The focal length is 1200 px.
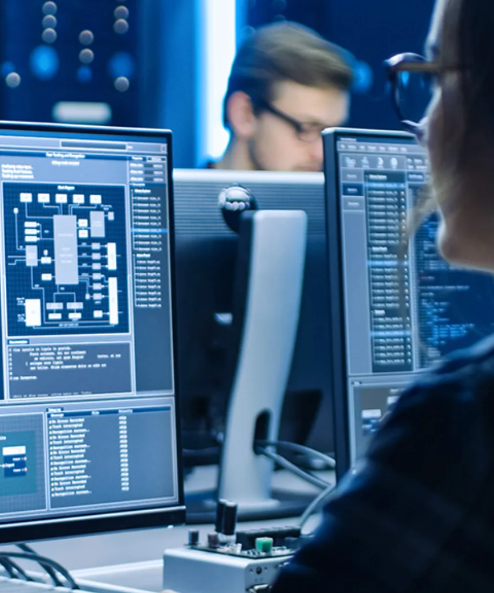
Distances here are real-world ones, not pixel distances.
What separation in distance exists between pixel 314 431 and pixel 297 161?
1.30m

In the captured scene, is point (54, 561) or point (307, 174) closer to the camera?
point (54, 561)

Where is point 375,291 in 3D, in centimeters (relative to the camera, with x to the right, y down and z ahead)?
(15, -1, 143)

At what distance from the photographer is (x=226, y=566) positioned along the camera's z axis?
123 centimetres

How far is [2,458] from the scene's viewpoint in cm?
113

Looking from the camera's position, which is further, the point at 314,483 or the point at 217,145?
the point at 217,145

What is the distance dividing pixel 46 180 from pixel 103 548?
629mm

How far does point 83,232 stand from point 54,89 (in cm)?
342

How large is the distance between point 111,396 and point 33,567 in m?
0.40

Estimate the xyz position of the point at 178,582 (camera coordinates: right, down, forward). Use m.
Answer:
(-0.07, 0.31, 1.29)

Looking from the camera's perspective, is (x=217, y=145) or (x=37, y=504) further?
(x=217, y=145)

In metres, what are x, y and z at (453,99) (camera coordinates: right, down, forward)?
(0.12, -0.11, 0.70)

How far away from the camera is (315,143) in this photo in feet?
10.0

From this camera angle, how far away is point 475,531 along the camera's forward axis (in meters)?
0.52

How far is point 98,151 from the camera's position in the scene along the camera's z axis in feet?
3.94

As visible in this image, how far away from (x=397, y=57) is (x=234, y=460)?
878 millimetres

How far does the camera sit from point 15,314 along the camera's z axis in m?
1.15

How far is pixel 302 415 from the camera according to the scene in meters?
1.87

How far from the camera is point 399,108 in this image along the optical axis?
36.9 inches

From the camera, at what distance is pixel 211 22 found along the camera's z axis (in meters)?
4.27

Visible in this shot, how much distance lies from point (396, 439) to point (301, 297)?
48.4 inches

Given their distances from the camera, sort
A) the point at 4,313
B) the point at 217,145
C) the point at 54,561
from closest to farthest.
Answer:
the point at 4,313
the point at 54,561
the point at 217,145

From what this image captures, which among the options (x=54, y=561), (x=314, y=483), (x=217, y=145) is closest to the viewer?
(x=54, y=561)
